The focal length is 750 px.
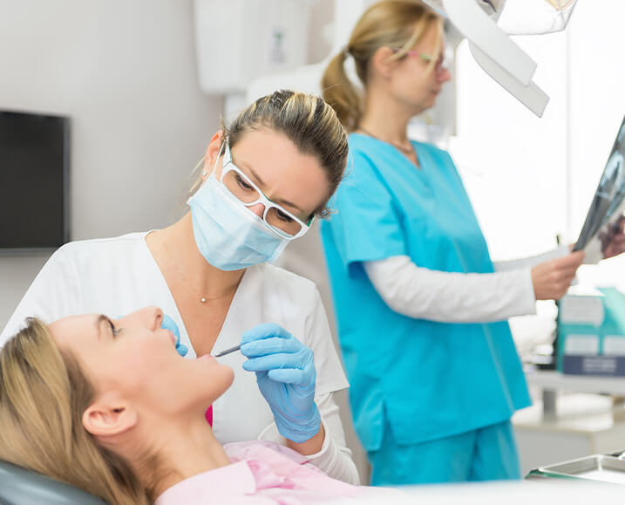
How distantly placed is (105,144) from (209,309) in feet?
3.20

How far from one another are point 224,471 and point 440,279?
32.5 inches

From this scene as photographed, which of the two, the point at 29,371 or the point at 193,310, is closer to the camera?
the point at 29,371

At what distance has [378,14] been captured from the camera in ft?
6.16

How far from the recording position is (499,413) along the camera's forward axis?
6.06 ft

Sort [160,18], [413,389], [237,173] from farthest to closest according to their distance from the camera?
[160,18]
[413,389]
[237,173]

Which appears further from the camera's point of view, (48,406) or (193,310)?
(193,310)

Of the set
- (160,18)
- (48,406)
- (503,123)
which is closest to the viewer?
(48,406)

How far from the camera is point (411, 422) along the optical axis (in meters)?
1.78

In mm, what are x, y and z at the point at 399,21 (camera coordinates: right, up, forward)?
(214, 568, 1844)

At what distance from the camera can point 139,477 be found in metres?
1.07

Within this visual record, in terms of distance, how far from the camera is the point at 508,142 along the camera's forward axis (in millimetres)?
3324

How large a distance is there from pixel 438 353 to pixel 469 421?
6.9 inches

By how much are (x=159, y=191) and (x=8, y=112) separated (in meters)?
0.56

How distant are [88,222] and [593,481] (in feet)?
4.97

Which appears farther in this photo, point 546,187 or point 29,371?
point 546,187

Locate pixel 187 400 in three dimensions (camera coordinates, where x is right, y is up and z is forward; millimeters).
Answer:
(-181, -215, 1088)

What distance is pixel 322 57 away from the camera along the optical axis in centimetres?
272

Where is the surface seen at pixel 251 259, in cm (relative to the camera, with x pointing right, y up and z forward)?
(-11, -1, 129)

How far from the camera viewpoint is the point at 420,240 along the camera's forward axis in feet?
5.91

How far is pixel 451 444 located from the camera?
1.80 m

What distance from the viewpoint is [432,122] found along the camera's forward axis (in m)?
2.64

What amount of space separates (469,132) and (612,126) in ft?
2.12
